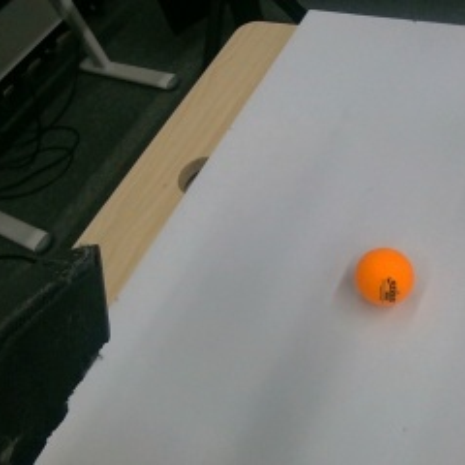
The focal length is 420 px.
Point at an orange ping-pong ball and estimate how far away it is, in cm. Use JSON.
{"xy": [386, 276], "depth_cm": 27.9}
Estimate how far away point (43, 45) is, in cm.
185.0
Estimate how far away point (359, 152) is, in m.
0.383
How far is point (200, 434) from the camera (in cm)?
28.9
